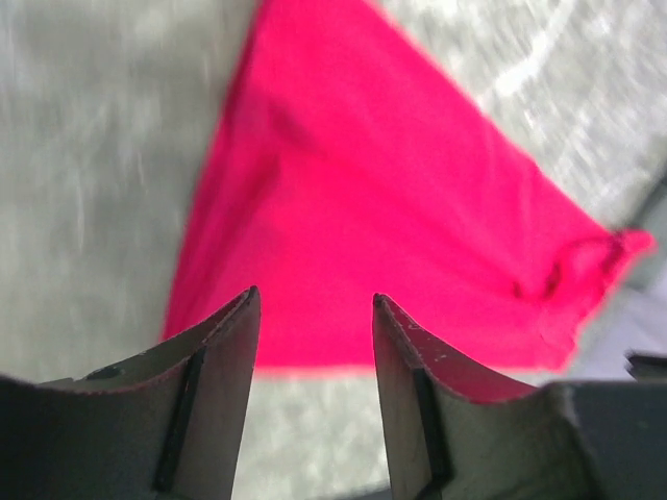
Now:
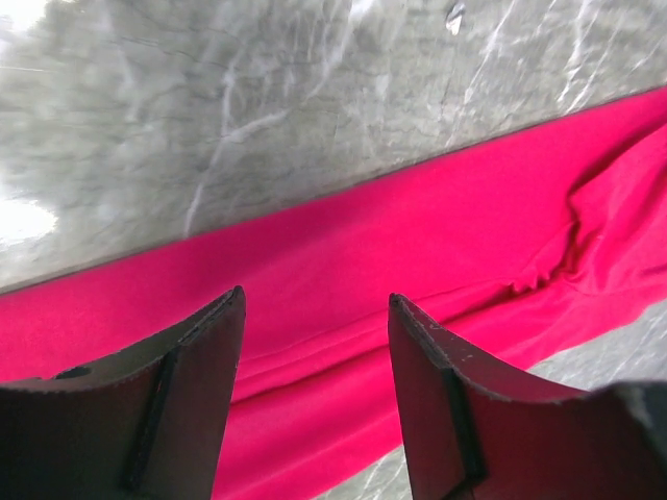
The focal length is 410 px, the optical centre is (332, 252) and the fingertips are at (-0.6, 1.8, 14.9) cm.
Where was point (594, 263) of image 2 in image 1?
[554, 300]
